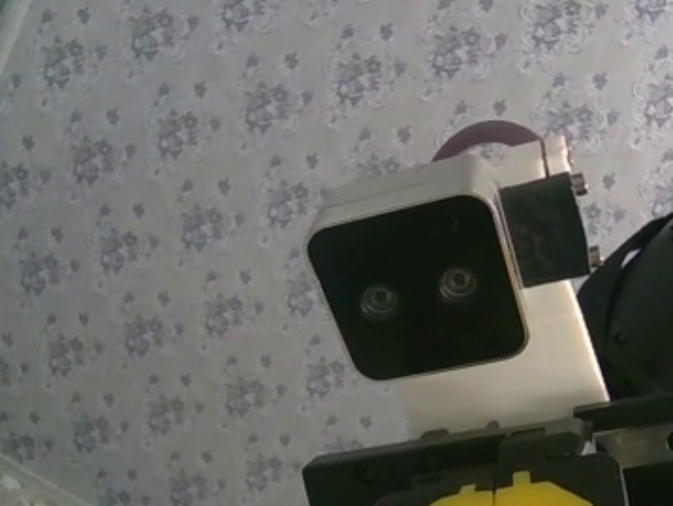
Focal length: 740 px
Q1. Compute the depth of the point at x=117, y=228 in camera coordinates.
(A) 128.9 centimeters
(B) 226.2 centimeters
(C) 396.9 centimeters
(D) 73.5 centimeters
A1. (D)

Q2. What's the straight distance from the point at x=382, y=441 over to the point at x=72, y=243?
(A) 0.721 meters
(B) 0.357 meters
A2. (B)

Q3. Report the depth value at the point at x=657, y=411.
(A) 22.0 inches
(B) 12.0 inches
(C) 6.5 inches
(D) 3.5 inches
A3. (C)

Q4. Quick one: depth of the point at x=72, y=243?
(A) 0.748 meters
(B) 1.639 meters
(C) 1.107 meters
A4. (A)

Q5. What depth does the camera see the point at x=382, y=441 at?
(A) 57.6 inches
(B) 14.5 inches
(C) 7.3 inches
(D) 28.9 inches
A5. (D)

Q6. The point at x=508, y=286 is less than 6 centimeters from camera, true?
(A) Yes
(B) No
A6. (B)

